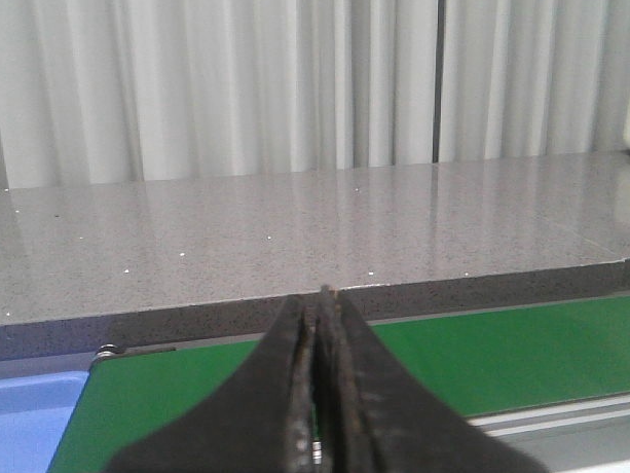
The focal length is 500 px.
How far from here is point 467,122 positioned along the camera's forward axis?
1224 millimetres

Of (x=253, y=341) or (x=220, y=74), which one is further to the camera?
(x=220, y=74)

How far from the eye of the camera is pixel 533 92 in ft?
3.985

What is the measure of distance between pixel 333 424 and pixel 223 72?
1.081m

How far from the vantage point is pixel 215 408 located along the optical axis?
6.8cm

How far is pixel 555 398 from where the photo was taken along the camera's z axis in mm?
418

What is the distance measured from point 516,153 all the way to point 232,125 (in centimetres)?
71.2

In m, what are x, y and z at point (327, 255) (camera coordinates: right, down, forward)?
(0.016, 0.025, 0.662)

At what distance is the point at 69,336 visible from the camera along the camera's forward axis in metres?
0.535

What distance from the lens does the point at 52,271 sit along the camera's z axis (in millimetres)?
649

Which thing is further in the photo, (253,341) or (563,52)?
(563,52)

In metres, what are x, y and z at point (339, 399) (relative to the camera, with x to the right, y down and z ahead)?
(0.004, 0.026, 0.083)

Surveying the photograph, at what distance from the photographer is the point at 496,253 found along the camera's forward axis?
2.119 ft

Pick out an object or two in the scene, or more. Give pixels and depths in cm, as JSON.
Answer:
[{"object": "blue bin", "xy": [31, 423], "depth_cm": 52.2}]

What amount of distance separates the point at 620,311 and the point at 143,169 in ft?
3.146

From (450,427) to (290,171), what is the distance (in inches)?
44.91

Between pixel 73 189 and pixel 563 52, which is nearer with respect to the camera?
pixel 73 189

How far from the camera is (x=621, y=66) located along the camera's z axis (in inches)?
48.51
